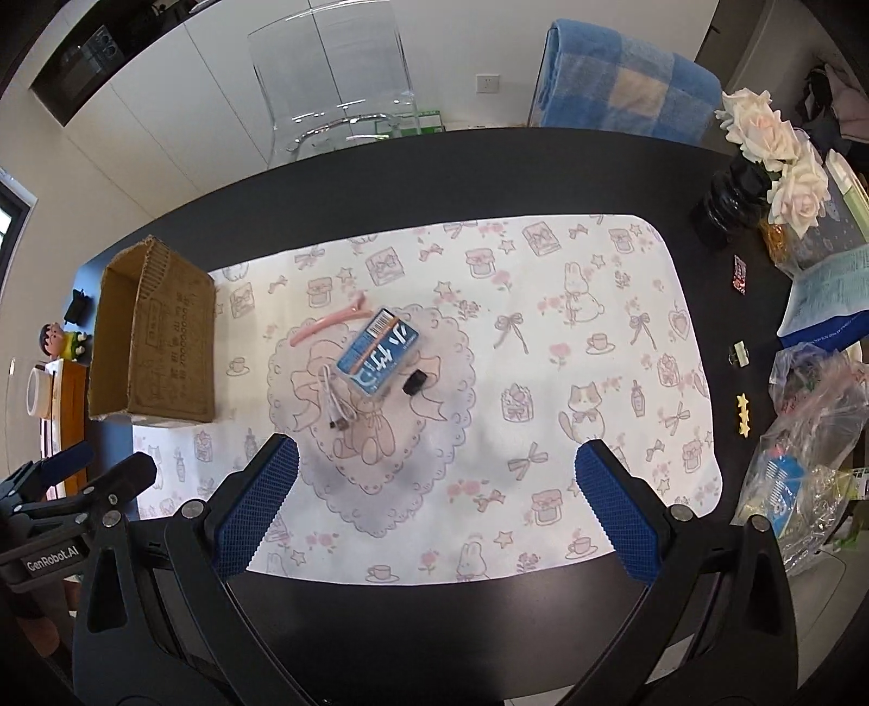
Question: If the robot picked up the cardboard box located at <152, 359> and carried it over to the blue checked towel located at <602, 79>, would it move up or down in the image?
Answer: Up

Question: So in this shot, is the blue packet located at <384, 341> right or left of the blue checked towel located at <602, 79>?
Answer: Left

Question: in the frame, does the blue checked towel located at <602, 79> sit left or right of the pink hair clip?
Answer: Right

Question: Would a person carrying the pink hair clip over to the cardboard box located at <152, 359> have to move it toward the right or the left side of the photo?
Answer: Left

